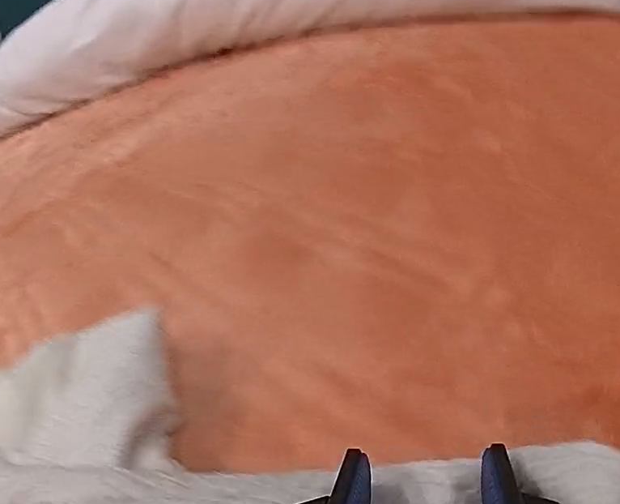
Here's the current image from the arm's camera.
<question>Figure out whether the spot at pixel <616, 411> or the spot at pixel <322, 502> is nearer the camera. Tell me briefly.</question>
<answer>Looks like the spot at pixel <322, 502>.</answer>
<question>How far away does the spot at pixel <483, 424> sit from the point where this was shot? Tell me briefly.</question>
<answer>The camera is 174 millimeters from the spot at pixel <483, 424>.</answer>
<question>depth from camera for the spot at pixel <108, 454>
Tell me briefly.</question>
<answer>The spot at pixel <108, 454> sits about 165 millimeters away.</answer>
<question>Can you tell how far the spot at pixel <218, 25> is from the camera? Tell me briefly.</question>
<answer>Estimated at 756 millimeters.</answer>
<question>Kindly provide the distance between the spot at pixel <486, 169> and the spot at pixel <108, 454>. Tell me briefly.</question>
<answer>Around 276 millimeters, point to point.</answer>
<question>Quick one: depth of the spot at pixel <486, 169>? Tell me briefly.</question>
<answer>316 millimeters from the camera.</answer>
